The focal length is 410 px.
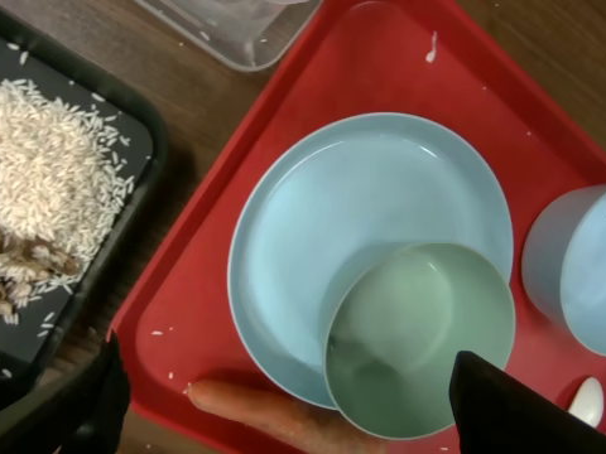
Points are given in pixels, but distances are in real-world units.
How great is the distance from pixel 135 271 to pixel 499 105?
0.26 meters

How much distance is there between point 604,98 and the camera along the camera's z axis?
0.30 meters

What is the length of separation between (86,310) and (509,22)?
1.052ft

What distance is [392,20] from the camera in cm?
24.9

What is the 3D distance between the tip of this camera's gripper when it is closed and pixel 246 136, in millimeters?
159

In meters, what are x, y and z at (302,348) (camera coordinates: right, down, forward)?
(-0.001, 0.078, 0.263)

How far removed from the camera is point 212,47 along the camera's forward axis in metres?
0.22

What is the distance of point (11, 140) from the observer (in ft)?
0.64

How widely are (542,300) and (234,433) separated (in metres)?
0.22

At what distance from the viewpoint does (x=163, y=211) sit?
23.4 centimetres

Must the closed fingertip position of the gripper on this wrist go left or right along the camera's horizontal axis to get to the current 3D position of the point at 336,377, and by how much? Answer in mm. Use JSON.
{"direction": "right", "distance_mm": 24}

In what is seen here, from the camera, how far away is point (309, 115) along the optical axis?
24.5cm

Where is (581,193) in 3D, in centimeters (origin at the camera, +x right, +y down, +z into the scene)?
(18.6, -2.2, 27.8)

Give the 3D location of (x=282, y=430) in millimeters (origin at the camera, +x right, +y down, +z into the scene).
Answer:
(-13, 126, 251)

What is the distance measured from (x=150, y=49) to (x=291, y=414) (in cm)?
22.8

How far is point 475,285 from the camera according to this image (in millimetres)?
259

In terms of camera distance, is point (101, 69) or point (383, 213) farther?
point (383, 213)

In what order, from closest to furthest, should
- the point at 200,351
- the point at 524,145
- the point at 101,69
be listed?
the point at 101,69 → the point at 200,351 → the point at 524,145

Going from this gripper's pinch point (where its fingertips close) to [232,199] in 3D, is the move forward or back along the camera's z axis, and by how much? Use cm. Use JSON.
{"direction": "forward", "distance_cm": 14.6}

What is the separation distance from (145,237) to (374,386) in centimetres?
17.0

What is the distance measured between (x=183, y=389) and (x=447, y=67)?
26.3 cm

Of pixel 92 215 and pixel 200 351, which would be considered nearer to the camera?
pixel 92 215

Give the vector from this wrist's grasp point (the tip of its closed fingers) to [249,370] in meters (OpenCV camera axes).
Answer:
(-0.030, 0.058, 0.166)

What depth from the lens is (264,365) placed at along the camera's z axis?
0.802ft

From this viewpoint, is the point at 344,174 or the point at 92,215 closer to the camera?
the point at 92,215

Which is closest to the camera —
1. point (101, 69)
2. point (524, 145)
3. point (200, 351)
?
point (101, 69)

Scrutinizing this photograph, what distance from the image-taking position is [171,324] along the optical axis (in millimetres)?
244
